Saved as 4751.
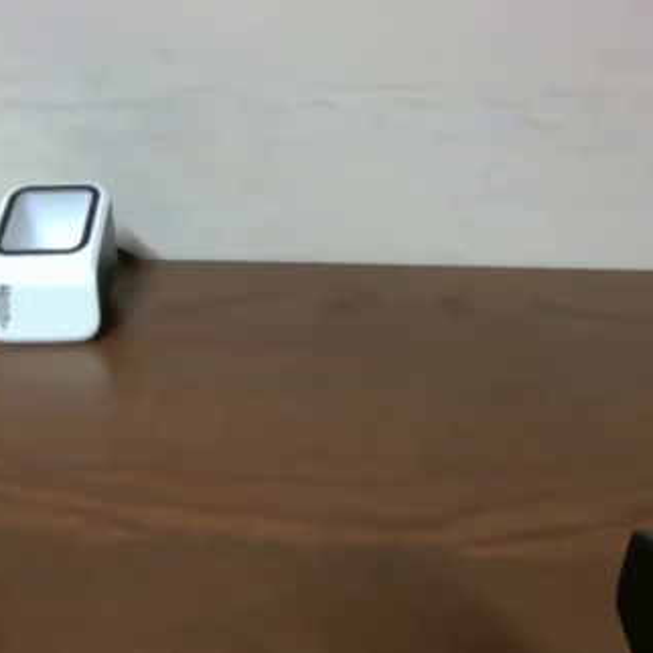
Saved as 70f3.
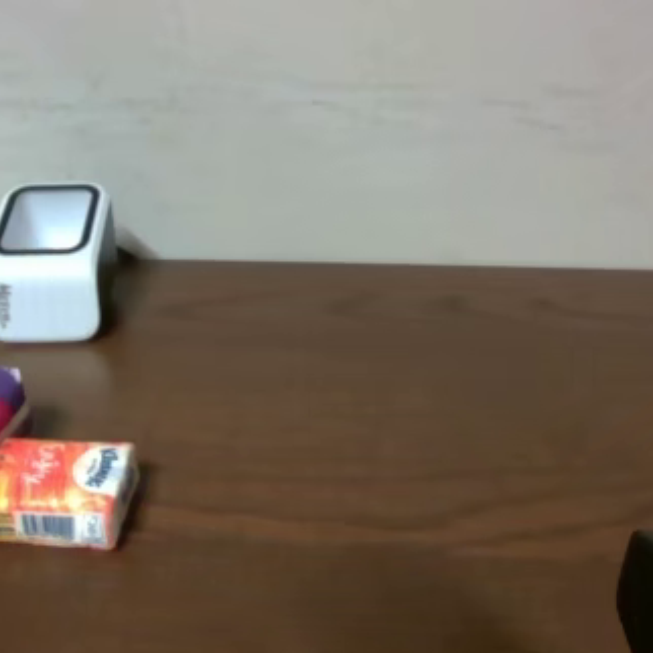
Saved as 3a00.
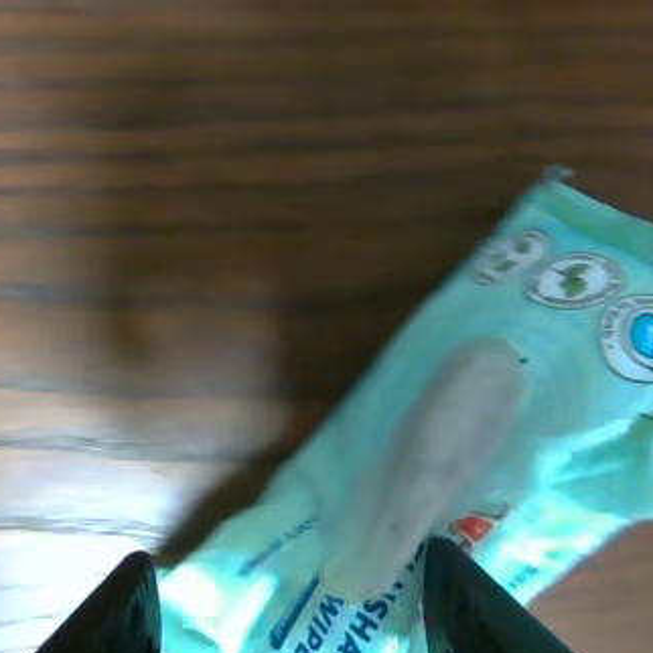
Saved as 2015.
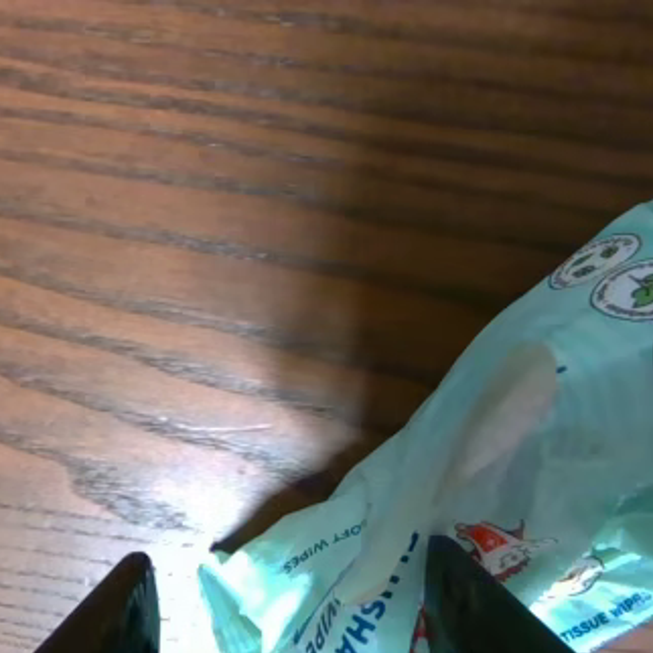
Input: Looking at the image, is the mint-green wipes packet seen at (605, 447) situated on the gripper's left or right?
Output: Right.
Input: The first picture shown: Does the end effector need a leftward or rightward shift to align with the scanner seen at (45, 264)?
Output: Left.
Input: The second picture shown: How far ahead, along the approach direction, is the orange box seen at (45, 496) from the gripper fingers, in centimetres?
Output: Approx. 17.6 cm.
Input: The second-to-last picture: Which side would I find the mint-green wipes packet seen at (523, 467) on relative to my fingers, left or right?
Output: Right.
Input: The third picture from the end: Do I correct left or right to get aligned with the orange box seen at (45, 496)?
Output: Left.
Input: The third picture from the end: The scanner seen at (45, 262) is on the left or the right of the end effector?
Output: Left.
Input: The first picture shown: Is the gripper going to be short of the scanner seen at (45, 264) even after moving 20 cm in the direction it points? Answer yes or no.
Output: Yes.
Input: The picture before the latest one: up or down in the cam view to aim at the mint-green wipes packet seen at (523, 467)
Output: Up.
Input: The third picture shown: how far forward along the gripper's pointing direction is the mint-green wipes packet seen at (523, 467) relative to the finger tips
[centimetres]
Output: Approx. 2.0 cm.
